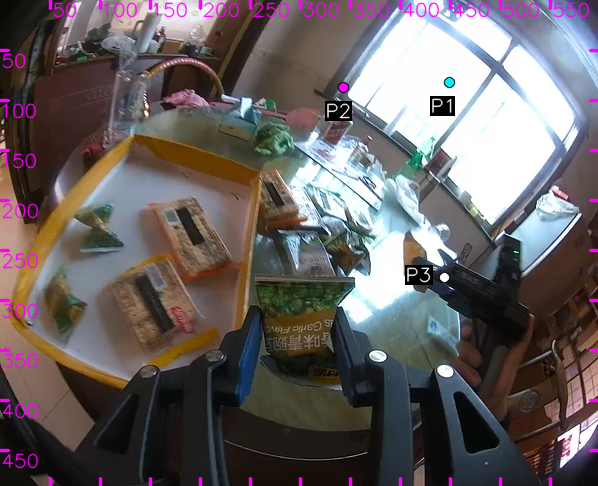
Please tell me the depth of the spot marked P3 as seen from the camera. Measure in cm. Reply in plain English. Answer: The spot marked P3 sits 23.0 cm from the camera.
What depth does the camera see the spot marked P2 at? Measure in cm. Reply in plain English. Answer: In this image, the depth of the spot marked P2 is roughly 137.6 cm.
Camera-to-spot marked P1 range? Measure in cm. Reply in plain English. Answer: The distance between the camera and the spot marked P1 comes out to 104.2 cm.
